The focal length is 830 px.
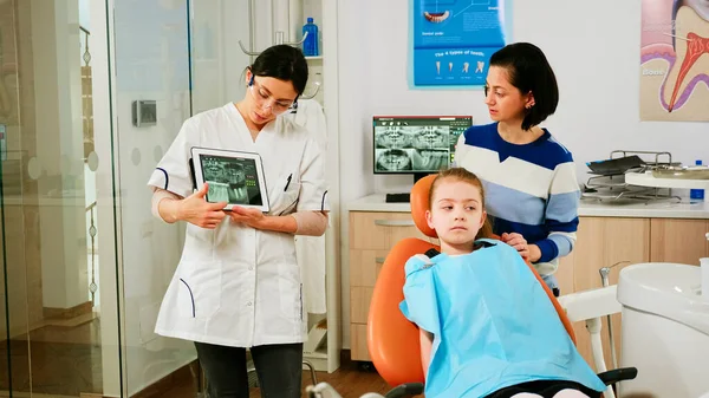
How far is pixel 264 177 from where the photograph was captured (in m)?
2.11

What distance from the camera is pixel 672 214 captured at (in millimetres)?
3309

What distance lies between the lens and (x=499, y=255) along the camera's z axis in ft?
6.27

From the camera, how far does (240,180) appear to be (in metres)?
2.08

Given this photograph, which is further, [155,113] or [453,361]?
[155,113]

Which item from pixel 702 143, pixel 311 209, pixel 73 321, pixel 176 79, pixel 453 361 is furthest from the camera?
pixel 702 143

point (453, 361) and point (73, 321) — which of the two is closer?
point (453, 361)

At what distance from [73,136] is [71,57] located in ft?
0.78

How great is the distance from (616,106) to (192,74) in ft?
6.54

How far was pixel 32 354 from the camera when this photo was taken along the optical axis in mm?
2414

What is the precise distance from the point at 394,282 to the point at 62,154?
45.0 inches

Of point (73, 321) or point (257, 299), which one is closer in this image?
point (257, 299)

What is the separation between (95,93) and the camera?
2.55m

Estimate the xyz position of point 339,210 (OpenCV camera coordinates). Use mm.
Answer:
(-69, 55, 3854)

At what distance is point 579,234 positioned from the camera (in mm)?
3445

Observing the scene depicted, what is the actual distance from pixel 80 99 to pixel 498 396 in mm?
1564

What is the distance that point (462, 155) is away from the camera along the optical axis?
81.8 inches

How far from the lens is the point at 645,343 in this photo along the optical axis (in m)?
1.81

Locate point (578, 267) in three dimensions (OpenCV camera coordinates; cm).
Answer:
(94, 29, 346)

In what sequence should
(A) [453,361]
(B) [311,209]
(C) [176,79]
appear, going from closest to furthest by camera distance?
1. (A) [453,361]
2. (B) [311,209]
3. (C) [176,79]

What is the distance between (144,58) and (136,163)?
1.18 ft

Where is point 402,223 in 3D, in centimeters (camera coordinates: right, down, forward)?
(21, 11, 362)

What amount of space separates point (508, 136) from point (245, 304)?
77 cm
